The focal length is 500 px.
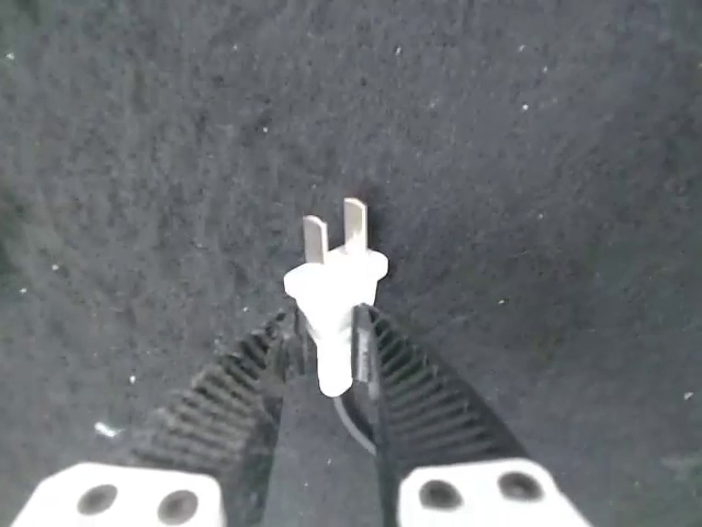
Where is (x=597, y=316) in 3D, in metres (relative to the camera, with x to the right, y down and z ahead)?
(0.066, 0.016, 0.130)

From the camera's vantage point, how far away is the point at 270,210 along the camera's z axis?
12.1 centimetres

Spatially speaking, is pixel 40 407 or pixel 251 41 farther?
pixel 40 407

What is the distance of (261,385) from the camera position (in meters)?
0.10

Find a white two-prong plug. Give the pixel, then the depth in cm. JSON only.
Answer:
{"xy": [333, 288], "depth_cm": 11.4}

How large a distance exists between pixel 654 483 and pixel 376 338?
106 millimetres

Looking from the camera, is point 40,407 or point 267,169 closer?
point 267,169

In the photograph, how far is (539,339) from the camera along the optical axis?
13.3cm

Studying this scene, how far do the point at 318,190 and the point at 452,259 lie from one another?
3.8 centimetres

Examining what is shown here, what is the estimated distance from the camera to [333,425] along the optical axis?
14.3 cm

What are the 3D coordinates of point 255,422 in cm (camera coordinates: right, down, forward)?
(-1.6, 3.0, 8.9)

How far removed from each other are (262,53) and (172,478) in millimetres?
85

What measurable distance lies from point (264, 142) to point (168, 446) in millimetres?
67

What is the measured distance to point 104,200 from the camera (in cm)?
12.1

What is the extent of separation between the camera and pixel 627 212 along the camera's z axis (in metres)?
0.12

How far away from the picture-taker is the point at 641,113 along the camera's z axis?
0.369ft

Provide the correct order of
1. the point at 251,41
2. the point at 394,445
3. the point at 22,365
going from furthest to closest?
the point at 22,365
the point at 251,41
the point at 394,445

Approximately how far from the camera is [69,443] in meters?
0.15
